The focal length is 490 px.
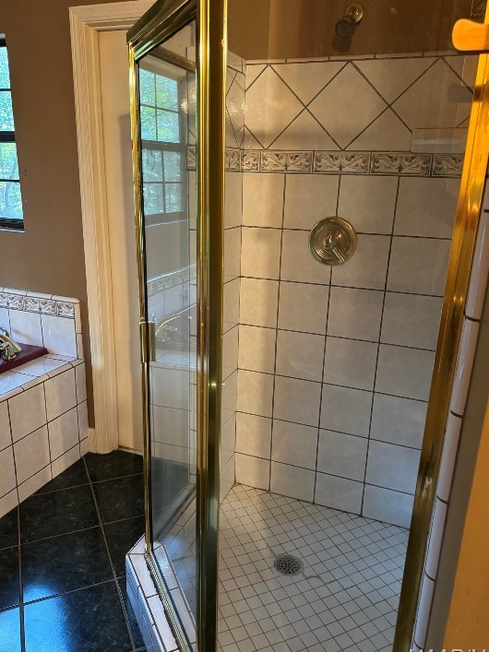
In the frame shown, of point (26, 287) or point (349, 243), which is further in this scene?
point (26, 287)

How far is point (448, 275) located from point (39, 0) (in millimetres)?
2202

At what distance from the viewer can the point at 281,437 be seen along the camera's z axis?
2.23 metres

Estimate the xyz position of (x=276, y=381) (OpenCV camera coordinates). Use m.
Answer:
(0.14, 0.24, 2.16)

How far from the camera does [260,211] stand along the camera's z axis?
6.50ft

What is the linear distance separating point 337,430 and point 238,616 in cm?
81

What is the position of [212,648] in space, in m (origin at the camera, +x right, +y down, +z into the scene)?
(-0.08, 0.83, 1.27)

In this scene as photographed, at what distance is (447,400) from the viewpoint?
84 cm

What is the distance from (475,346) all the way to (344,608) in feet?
4.34

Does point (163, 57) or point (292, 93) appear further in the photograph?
point (292, 93)

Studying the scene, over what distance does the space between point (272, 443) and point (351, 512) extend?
45 cm

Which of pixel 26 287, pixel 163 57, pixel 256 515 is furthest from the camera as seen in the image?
pixel 26 287

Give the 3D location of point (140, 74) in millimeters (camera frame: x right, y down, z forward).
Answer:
(-310, -752, 1478)

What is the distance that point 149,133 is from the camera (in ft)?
5.05

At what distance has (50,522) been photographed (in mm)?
2135

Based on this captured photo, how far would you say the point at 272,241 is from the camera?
200 cm

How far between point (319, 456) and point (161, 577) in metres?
0.85

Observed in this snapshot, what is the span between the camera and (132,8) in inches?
77.3

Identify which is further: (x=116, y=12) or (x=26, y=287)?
(x=26, y=287)

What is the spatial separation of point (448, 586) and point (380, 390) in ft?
4.03

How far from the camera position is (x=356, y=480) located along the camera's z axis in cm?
215

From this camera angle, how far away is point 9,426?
214cm

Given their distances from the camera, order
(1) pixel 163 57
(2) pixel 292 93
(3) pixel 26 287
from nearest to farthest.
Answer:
(1) pixel 163 57
(2) pixel 292 93
(3) pixel 26 287
